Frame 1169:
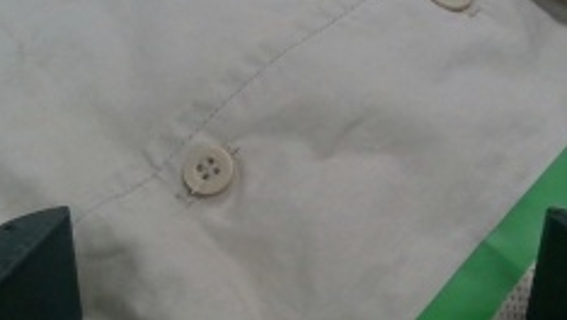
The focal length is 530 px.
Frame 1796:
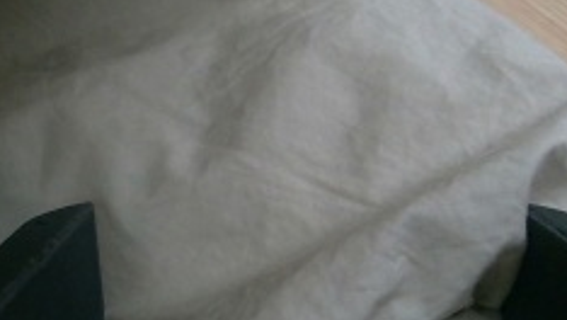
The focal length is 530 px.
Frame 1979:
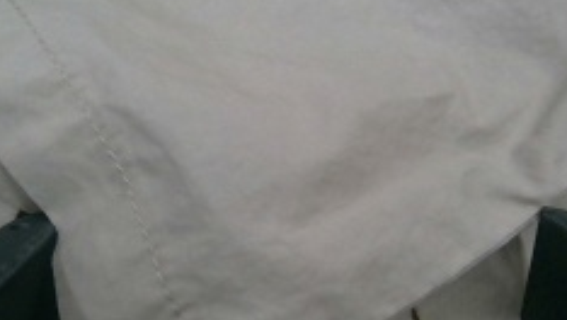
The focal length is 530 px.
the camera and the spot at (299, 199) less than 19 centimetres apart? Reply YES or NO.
YES
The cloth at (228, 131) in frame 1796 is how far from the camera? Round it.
Depth: 11 centimetres.
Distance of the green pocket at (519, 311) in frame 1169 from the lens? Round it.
Close to 10 centimetres.
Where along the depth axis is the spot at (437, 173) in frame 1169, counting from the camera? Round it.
About 12 centimetres.
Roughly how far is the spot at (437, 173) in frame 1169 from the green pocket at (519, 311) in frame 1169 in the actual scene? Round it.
roughly 3 centimetres
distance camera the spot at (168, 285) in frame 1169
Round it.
10 centimetres or so.
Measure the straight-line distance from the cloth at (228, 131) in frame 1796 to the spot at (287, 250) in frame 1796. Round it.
About 3 centimetres, straight-line.
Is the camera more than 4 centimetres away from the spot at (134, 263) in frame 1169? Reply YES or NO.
YES
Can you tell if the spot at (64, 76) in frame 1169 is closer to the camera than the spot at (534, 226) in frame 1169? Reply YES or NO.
NO
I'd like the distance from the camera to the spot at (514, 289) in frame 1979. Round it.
Estimated at 11 centimetres.
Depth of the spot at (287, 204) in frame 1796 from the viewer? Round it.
Around 10 centimetres.
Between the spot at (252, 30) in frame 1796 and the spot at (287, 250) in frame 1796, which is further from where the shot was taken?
The spot at (252, 30) in frame 1796.
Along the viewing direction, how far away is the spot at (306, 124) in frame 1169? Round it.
Approximately 12 centimetres.
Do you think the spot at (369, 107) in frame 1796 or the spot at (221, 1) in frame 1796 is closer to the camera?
The spot at (369, 107) in frame 1796 is nearer.
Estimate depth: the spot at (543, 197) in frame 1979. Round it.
Roughly 10 centimetres.
